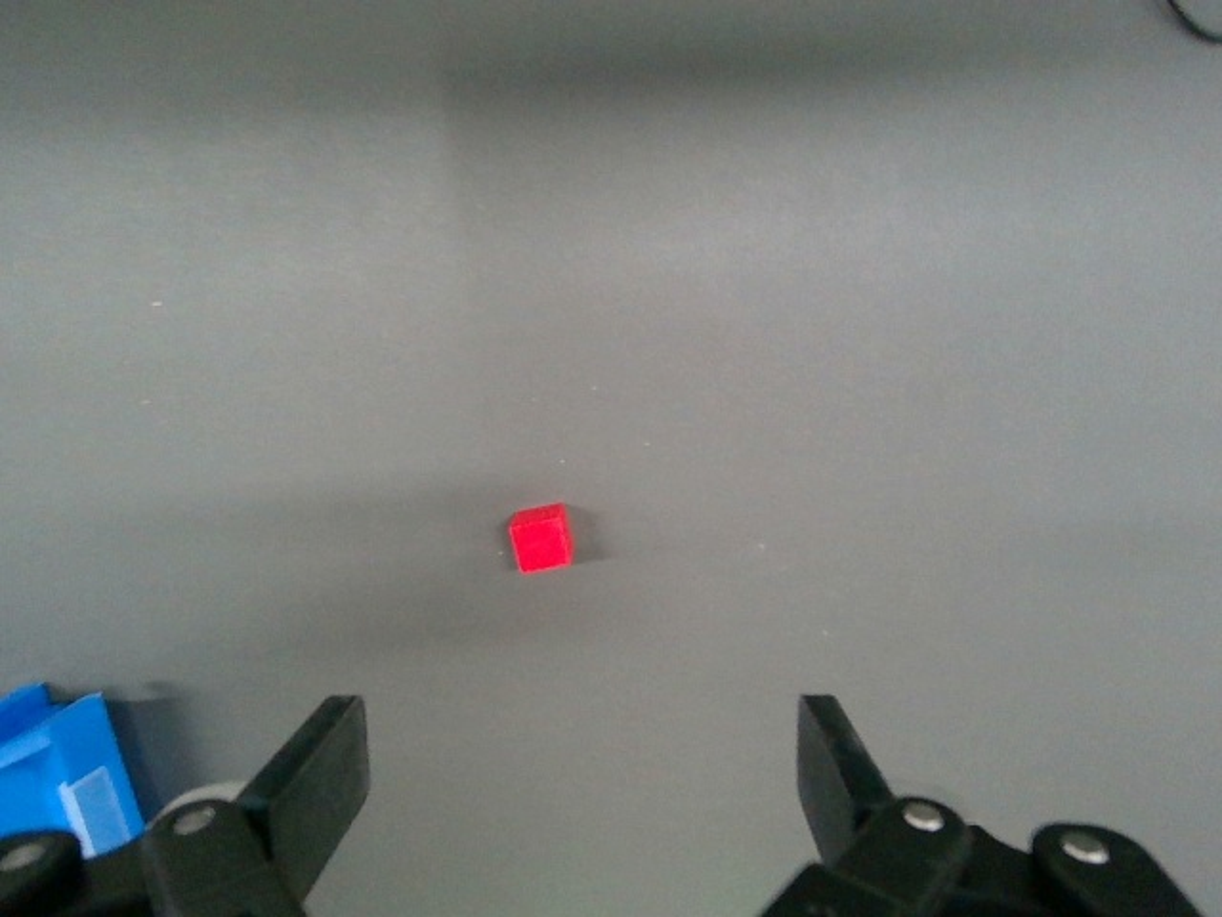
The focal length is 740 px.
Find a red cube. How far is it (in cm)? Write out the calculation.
Location: (541, 533)
Edges: (535, 509), (546, 567)
Span in the image = √((546 − 535)² + (567 − 509)²) = 59 px
Real span ≈ 4.2 cm
Distance = focal length × real span ÷ span in the image = 740 × 4.2 ÷ 59 = 52.7 cm
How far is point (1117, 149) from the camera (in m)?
0.490
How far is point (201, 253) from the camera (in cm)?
49.7
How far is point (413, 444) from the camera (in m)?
0.527
